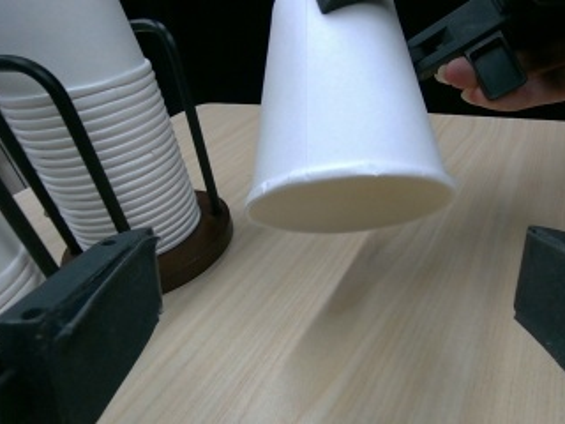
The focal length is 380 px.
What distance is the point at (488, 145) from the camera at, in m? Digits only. 0.303
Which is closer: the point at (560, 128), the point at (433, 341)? point at (433, 341)
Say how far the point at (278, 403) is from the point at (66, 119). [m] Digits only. 0.146
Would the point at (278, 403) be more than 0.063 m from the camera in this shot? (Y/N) Y
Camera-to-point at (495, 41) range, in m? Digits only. 0.170
